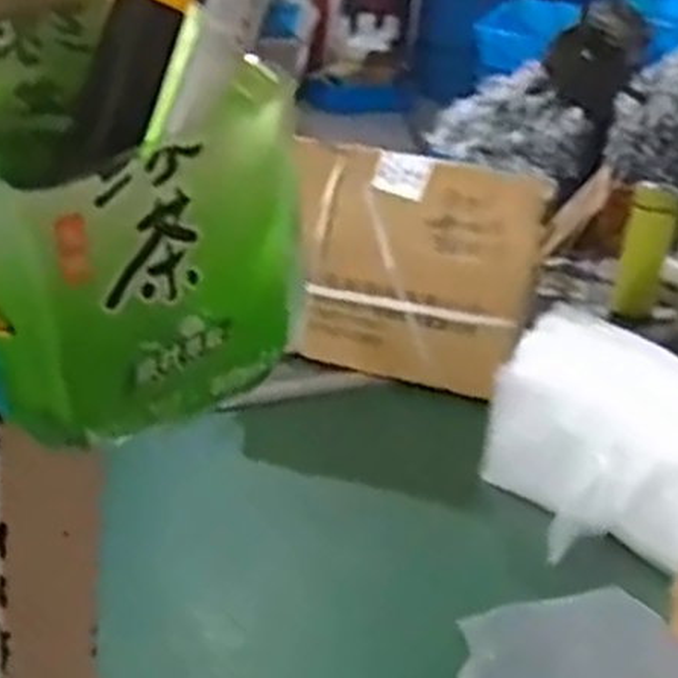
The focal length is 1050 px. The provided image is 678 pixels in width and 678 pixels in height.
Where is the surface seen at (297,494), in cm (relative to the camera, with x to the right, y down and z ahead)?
(-4.4, 16.3, 108.7)

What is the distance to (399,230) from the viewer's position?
4.242 ft

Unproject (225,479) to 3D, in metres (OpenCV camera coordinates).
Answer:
(-0.118, 0.146, 1.074)

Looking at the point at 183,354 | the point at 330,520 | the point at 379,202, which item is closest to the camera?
the point at 183,354

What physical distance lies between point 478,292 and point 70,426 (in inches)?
40.92

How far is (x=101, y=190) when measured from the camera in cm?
24.5

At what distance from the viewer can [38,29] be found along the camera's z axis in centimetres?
30.4

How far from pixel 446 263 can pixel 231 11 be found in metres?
1.021

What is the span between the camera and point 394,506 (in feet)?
3.557

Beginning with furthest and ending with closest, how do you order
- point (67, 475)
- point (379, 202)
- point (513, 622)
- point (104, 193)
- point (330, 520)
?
point (379, 202)
point (330, 520)
point (513, 622)
point (67, 475)
point (104, 193)

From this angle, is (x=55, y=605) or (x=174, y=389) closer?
(x=174, y=389)

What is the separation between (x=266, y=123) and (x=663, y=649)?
416 mm

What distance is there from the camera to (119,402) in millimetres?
284

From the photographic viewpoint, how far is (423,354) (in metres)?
1.323

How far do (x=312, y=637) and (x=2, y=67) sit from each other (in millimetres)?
810

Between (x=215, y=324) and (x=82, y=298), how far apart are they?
0.139 feet

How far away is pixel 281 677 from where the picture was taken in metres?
1.002

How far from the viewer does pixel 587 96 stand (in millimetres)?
2140

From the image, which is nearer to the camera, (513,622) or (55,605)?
(55,605)

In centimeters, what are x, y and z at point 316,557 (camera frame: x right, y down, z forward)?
(-2.3, 22.2, 105.8)

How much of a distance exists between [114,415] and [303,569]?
0.791m

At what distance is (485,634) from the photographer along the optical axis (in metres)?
0.583

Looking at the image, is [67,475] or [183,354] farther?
[67,475]
